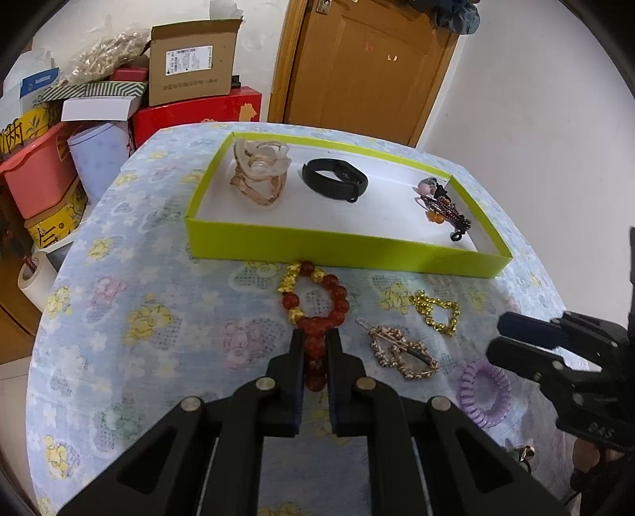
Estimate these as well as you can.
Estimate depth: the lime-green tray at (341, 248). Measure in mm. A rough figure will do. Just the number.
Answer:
153
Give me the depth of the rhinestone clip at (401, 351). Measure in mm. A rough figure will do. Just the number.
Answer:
136
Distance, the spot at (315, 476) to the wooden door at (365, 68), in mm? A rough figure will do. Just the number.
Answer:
1164
